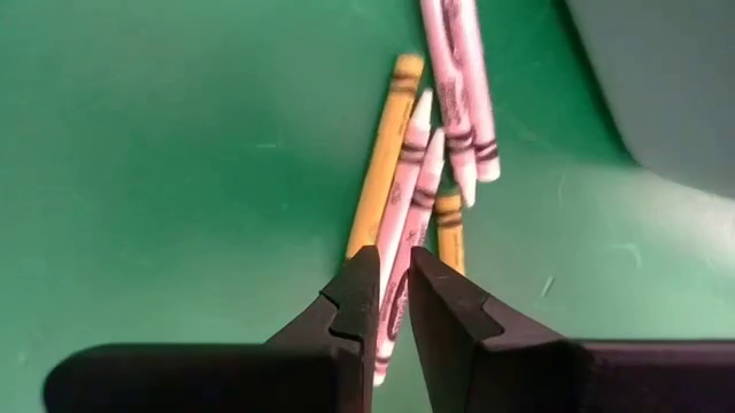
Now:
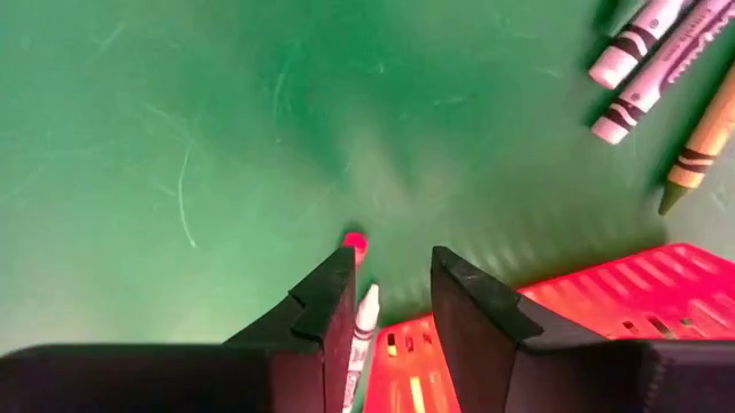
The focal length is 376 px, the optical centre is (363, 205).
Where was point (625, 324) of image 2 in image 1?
out of view
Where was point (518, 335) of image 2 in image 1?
on the gripper
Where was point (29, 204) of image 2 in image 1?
out of view
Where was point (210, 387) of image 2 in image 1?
on the gripper
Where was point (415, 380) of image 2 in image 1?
out of view
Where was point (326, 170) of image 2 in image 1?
out of view
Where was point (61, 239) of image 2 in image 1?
out of view
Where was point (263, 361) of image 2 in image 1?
on the gripper
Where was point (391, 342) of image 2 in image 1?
out of view
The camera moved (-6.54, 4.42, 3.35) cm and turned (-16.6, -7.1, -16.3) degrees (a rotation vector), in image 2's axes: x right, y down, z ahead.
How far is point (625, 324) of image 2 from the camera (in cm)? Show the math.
Same point in image 1: out of view, so can't triangulate
Depth by eye ~ 11.8 cm
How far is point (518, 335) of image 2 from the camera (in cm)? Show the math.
Same point in image 1: it moves with the camera, so can't triangulate
Depth by eye ~ 6.1 cm
